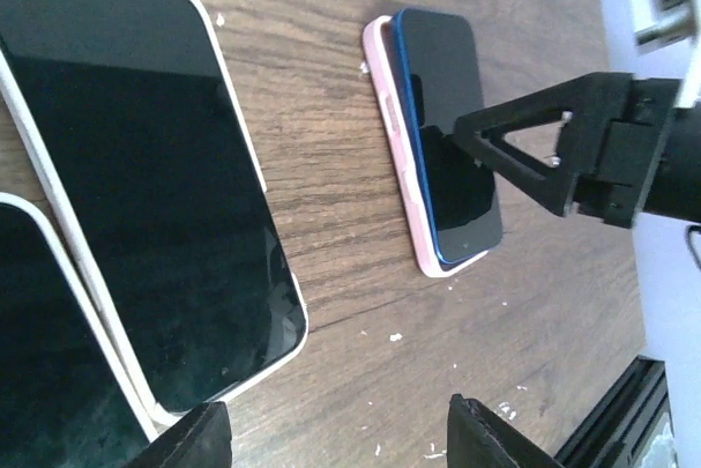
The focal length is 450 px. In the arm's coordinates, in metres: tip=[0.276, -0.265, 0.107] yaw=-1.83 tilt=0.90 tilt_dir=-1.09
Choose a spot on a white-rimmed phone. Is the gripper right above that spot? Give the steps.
White-rimmed phone: pixel (109, 71)
Where the gripper would land: (175, 387)
Error right in the image ~ -0.028 m
Error up in the image ~ 0.104 m
Image right, in the arm's axes = (cos(yaw), sin(yaw)) = (cos(-1.83), sin(-1.83)) = (-0.256, -0.967)
Image up, in the arm's axes = (-sin(yaw), cos(yaw)) = (0.967, -0.256)
Move = error right * image right + error up * image up = -0.028 * (-0.256, -0.967) + 0.104 * (0.967, -0.256) = (0.108, 0.000) m
Target = tip + move = (0.276, -0.265) + (0.108, 0.000) = (0.384, -0.265) m
Distance to move = sqrt(0.108**2 + 0.000**2) = 0.108 m
Lined up (within 0.02 m)? 0.108 >= 0.02, so no
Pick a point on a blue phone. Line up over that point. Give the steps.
Blue phone: pixel (438, 76)
Where the gripper would land: (175, 387)
Error right in the image ~ 0.150 m
Error up in the image ~ 0.167 m
Image right, in the arm's axes = (cos(yaw), sin(yaw)) = (cos(-1.83), sin(-1.83)) = (-0.256, -0.967)
Image up, in the arm's axes = (-sin(yaw), cos(yaw)) = (0.967, -0.256)
Move = error right * image right + error up * image up = 0.150 * (-0.256, -0.967) + 0.167 * (0.967, -0.256) = (0.123, -0.188) m
Target = tip + move = (0.276, -0.265) + (0.123, -0.188) = (0.399, -0.453) m
Distance to move = sqrt(0.123**2 + (-0.188)**2) = 0.225 m
Lined up before the move (within 0.02 m)? 0.225 >= 0.02, so no
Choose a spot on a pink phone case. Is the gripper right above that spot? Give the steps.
Pink phone case: pixel (375, 56)
Where the gripper would land: (175, 387)
Error right in the image ~ 0.106 m
Error up in the image ~ 0.166 m
Image right, in the arm's axes = (cos(yaw), sin(yaw)) = (cos(-1.83), sin(-1.83)) = (-0.256, -0.967)
Image up, in the arm's axes = (-sin(yaw), cos(yaw)) = (0.967, -0.256)
Move = error right * image right + error up * image up = 0.106 * (-0.256, -0.967) + 0.166 * (0.967, -0.256) = (0.133, -0.145) m
Target = tip + move = (0.276, -0.265) + (0.133, -0.145) = (0.409, -0.410) m
Distance to move = sqrt(0.133**2 + (-0.145)**2) = 0.197 m
Lined up (within 0.02 m)? 0.197 >= 0.02, so no
